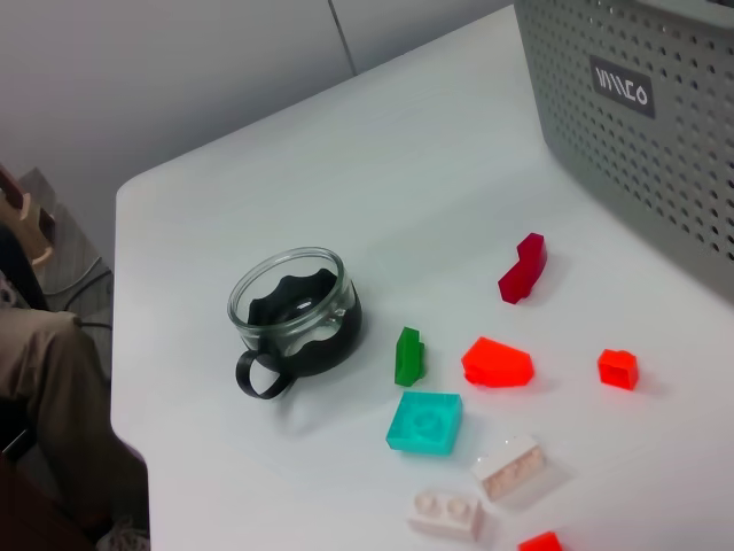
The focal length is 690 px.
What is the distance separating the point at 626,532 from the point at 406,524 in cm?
9.8

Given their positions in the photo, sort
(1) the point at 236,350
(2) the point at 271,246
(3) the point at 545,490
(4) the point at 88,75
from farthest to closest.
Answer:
(4) the point at 88,75 → (2) the point at 271,246 → (1) the point at 236,350 → (3) the point at 545,490

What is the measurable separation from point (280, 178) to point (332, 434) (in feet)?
1.081

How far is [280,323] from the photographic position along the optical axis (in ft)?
1.477

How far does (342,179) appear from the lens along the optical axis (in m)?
0.614

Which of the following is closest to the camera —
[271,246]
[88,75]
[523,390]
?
[523,390]

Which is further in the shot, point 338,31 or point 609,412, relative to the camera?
point 338,31

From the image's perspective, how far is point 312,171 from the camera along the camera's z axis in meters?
0.646

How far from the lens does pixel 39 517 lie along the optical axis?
3.160 ft

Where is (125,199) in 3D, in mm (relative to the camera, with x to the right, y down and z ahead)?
(-262, -84, 739)

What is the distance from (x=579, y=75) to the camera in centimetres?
40.1

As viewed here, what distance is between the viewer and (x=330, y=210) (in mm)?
579

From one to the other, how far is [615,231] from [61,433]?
3.228ft

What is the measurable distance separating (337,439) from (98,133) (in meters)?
0.620

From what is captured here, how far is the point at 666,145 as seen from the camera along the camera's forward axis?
34.4 cm

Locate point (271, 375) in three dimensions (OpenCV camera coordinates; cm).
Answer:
(-6.6, 6.2, 44.3)

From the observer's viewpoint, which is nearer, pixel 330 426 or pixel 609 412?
pixel 609 412

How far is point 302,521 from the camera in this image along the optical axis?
350mm

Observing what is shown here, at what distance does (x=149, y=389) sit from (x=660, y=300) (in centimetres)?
32.8

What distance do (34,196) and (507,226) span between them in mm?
2840

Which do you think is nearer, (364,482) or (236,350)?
(364,482)

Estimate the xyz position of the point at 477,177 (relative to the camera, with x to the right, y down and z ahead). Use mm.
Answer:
(81, -79, 542)

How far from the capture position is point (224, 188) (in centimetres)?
67.9
